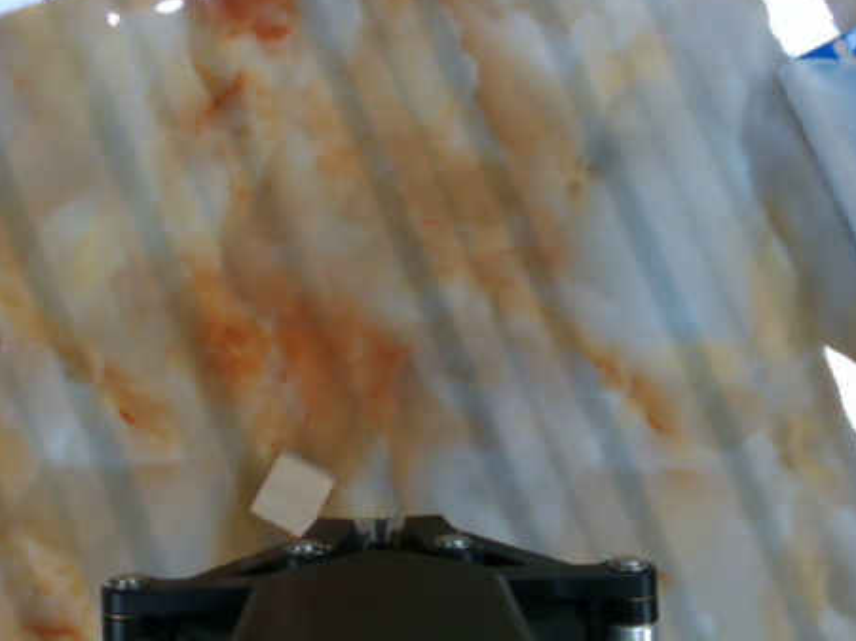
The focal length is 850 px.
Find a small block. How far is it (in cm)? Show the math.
Location: (295, 490)
Edge pixels: (277, 523), (310, 463)
Span in pixels = √((310 − 277)² + (523 − 463)²) = 68 px
Actual span ≈ 2.3 cm
Depth = focal length × actual span / span in pixels = 850 × 2.3 / 68 = 28.7 cm
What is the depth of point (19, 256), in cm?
28.8
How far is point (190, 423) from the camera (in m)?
0.290
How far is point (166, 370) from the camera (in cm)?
29.0
